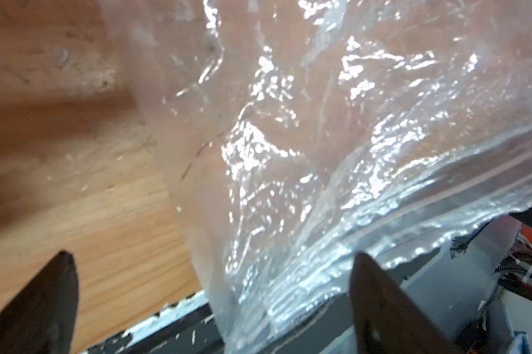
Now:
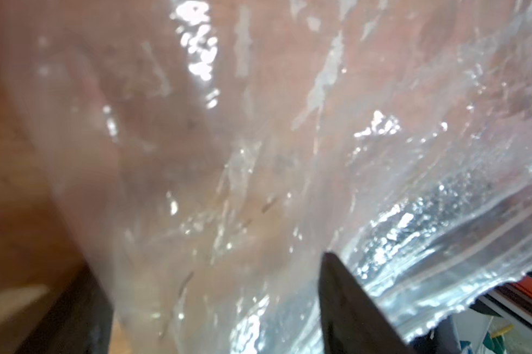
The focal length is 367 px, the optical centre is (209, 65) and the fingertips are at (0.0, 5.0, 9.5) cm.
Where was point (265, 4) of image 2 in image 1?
out of view
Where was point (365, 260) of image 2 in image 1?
[365, 179]
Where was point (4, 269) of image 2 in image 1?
[78, 137]
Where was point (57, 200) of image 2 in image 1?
[113, 91]
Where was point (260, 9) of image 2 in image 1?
out of view
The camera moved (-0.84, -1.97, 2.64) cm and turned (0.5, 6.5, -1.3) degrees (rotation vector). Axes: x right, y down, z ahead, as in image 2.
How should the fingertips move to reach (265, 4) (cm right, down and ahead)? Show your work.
Same point in image 1: out of view, so can't triangulate
Estimated depth ≈ 8.3 cm
Right of the camera = (x − centre x) × depth ÷ focal length = (265 − 209) × 8.3 ÷ 367 = 1.3 cm
Down from the camera = (y − centre y) × depth ÷ focal length = (4 − 65) × 8.3 ÷ 367 = -1.4 cm
Offset = (right, down, depth) − fingertips = (1.3, -1.4, 8.3) − (0.0, 5.0, 9.5) = (1.3, -6.4, -1.2) cm
Between the fingers? no
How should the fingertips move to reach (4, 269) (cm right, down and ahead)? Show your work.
Same point in image 1: (78, 137)
Lens distortion: small
Without the rotation = (78, 137) rotated by (-0.5, -6.5, 1.3) degrees = (27, 140)
Shift in y = 140 − 269 = -129 px
Pixels from centre = 140 − 65 = 75 px
Depth = (focal length × move down − pixels from centre × move ahead) ÷ shift = (367 × (-1.97) − 75 × 2.64) ÷ (-129) = (-722.99 − 198) ÷ (-129) = -920.99 ÷ (-129) = 7.1 cm
Right of the camera ≈ -4.0 cm
Down from the camera ≈ 3.8 cm
Offset = (right, down, depth) − fingertips = (-4.0, 3.8, 7.1) − (0.0, 5.0, 9.5) = (-4.0, -1.2, -2.4) cm
Between the fingers? no
